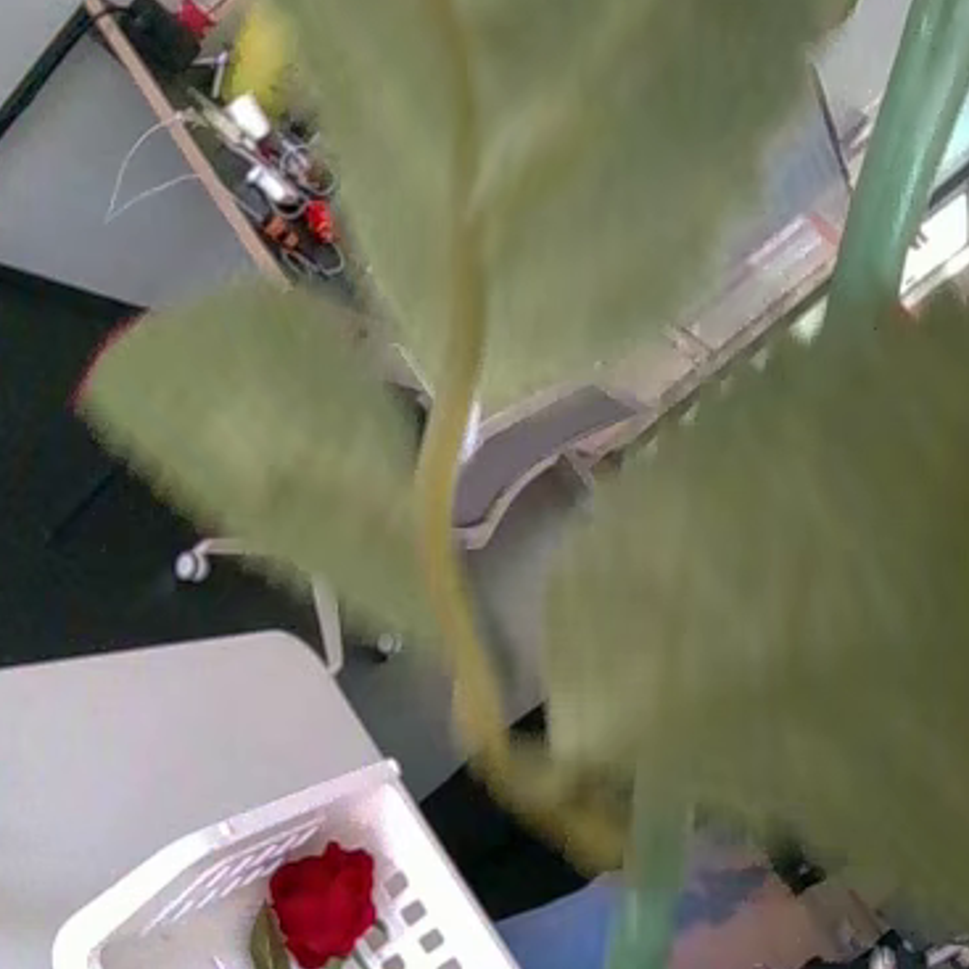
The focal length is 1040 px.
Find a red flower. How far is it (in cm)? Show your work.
Position in the image: (318, 909)
Endpoints: (309, 856), (350, 950)
Size in the image = √((350 − 309)² + (950 − 856)²) = 103 px
Physical size ≈ 7.2 cm
Depth = focal length × physical size ÷ size in the image = 1040 × 7.2 ÷ 103 = 72.7 cm
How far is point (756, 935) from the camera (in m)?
3.56
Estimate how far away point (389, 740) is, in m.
2.54
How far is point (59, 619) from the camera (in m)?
1.89
